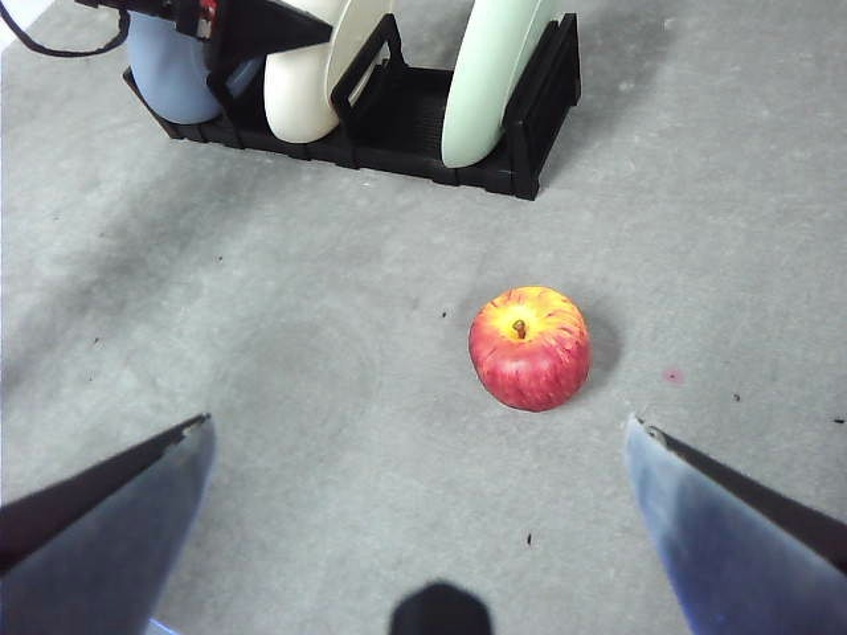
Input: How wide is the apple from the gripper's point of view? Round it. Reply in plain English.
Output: 7 cm wide.
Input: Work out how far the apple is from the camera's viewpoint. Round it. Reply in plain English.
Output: That's 34 cm.
